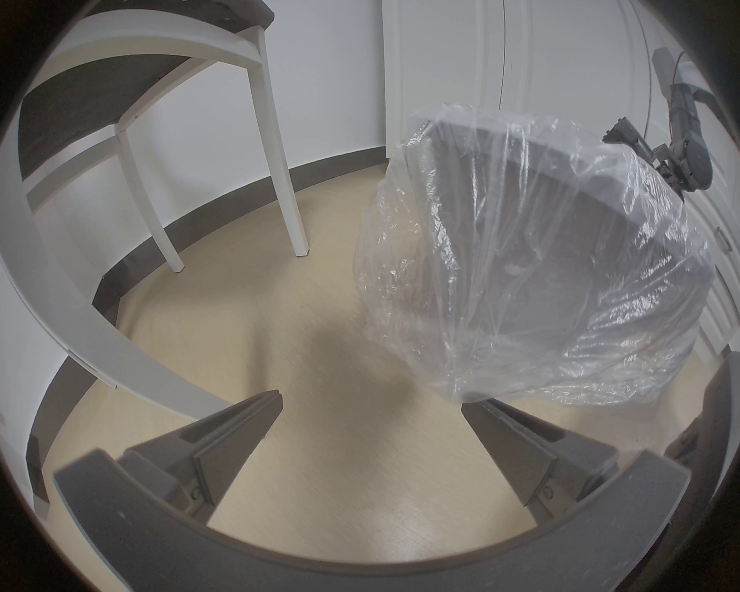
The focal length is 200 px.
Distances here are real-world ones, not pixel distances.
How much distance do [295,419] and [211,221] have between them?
2.142ft

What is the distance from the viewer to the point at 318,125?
59.8 cm

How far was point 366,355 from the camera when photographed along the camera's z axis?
0.254 meters

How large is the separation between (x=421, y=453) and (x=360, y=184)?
81.1 cm

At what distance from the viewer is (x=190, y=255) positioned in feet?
1.479

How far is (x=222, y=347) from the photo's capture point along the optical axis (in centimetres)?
26.1

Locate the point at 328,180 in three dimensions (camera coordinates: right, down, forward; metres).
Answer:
(-0.180, -0.497, 0.771)

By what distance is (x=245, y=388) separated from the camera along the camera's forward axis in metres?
0.221

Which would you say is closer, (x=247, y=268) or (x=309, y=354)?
(x=309, y=354)

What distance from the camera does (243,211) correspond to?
22.86 inches

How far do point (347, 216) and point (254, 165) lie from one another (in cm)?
38.9

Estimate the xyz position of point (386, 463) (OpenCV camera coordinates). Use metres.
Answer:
(0.017, 0.171, 0.167)

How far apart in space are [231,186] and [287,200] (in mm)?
405

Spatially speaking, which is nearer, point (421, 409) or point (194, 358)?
point (421, 409)

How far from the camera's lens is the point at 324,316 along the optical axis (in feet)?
0.978

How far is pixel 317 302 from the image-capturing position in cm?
31.8

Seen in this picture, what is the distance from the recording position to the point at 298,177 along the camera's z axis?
0.673 m

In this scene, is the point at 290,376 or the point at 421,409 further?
the point at 290,376

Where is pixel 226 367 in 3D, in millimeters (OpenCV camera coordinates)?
(-207, 103, 239)

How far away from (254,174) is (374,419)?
2.494ft

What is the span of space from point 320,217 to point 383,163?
693 mm

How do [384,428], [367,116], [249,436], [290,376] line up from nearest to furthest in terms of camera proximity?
[249,436] → [384,428] → [290,376] → [367,116]

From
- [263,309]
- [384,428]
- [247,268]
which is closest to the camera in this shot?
[384,428]
